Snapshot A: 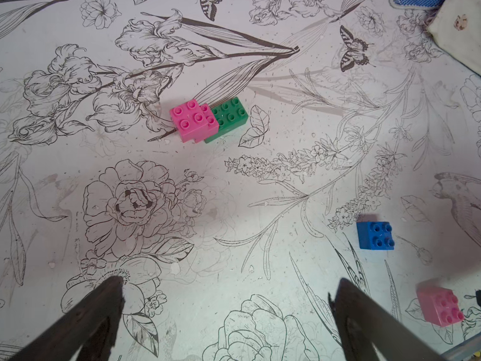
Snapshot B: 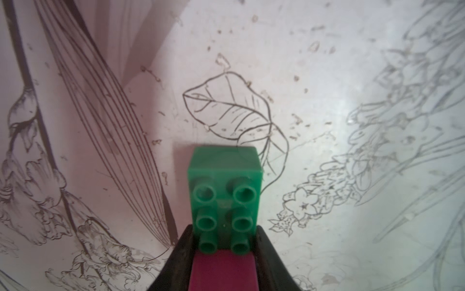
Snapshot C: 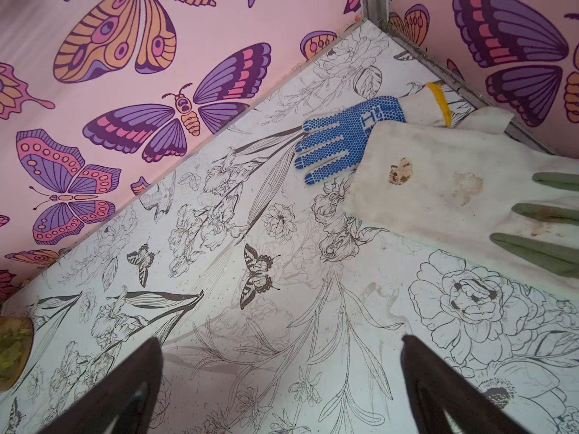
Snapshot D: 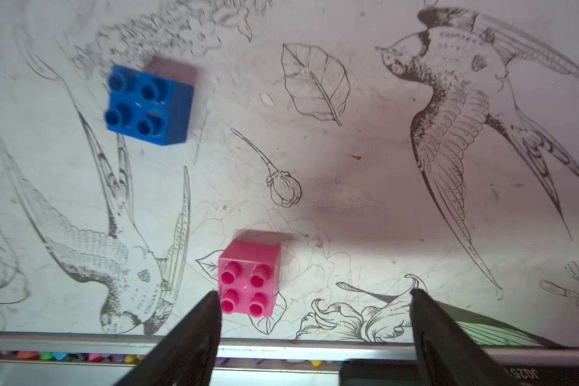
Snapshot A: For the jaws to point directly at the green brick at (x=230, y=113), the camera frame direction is up.
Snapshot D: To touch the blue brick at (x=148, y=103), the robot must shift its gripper 85 mm left, 61 mm up and 58 mm forward.
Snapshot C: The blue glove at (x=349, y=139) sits 328 mm from the gripper's fingertips.
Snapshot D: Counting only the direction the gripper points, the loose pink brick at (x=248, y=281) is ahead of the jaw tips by 27 mm.
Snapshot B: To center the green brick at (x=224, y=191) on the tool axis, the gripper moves 0 mm left and 35 mm up.
